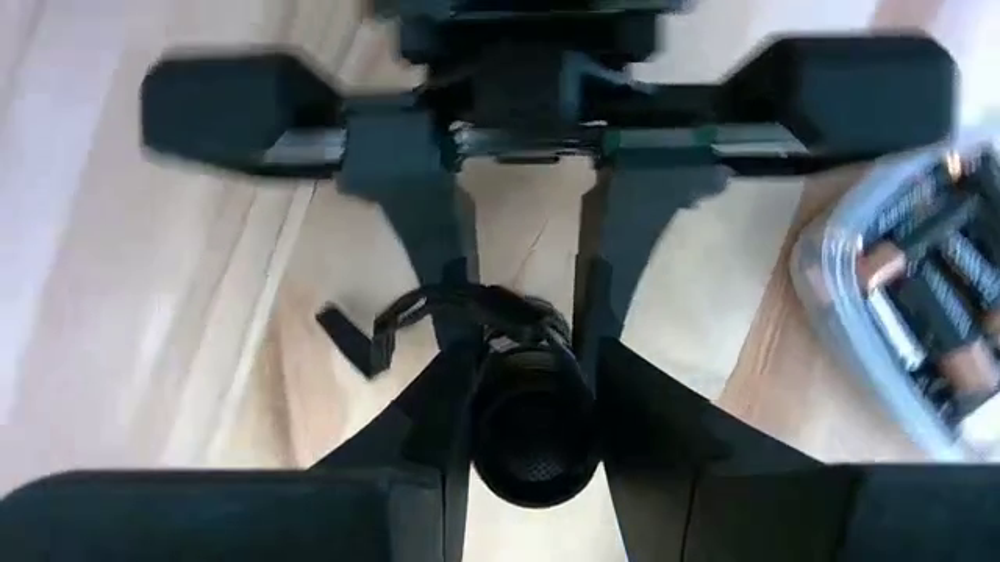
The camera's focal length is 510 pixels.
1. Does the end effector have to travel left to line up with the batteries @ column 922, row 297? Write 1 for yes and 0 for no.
0
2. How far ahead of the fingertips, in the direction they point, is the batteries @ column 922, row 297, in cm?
7cm
